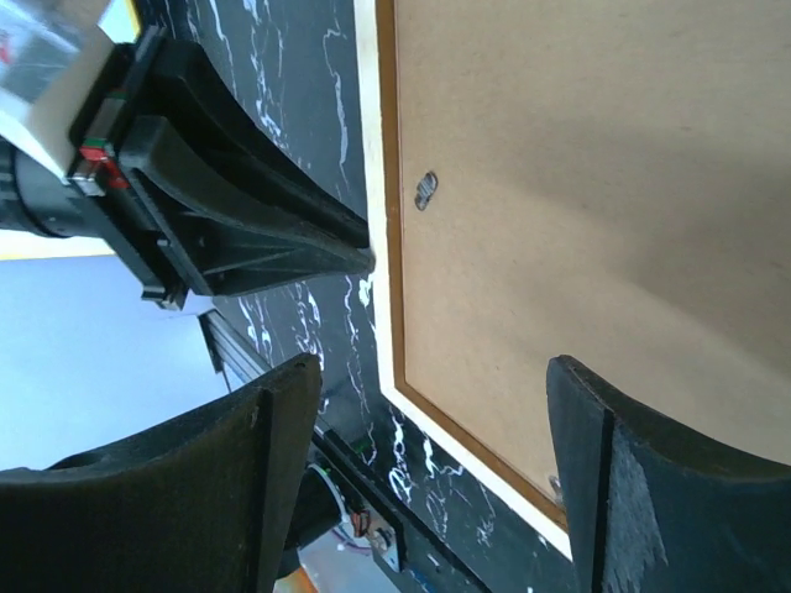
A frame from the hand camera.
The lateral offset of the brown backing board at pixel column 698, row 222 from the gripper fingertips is 0.077 meters right.
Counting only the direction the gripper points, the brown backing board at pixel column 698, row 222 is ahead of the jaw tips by 0.032 meters.
